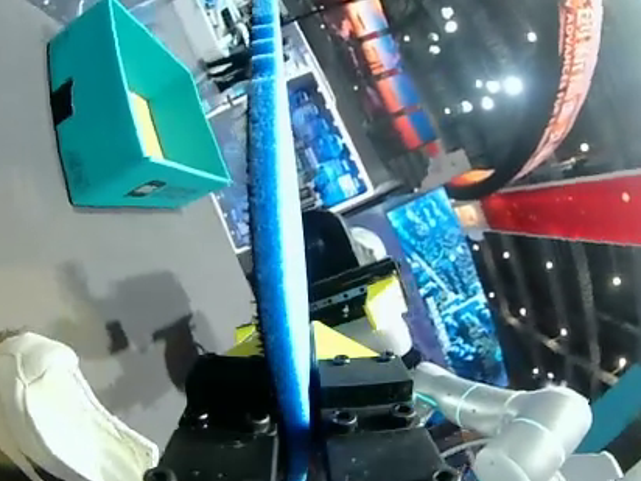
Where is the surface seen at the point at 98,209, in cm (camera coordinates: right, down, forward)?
(-33.5, -3.8, 41.7)

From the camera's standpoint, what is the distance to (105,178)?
0.351m

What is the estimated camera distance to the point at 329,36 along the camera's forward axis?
18.799 feet

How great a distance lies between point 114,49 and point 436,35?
21.756 feet

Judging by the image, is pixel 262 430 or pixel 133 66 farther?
pixel 133 66

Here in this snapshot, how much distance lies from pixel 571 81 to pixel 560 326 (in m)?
4.449

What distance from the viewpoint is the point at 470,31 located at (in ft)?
14.554

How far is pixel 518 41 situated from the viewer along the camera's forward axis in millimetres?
3637

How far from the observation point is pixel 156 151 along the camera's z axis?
0.673m

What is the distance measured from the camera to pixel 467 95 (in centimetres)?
523.7

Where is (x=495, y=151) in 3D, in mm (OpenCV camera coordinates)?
(3141, -1503, 5135)

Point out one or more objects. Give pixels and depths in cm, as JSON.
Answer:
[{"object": "insole", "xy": [271, 190], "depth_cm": 5.4}]

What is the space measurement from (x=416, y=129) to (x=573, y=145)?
10.488 ft

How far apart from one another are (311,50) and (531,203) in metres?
5.007

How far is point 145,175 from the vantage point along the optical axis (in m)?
0.398

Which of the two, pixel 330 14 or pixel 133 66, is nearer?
pixel 133 66

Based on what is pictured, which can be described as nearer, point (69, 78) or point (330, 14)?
point (69, 78)

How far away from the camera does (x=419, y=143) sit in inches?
244.74
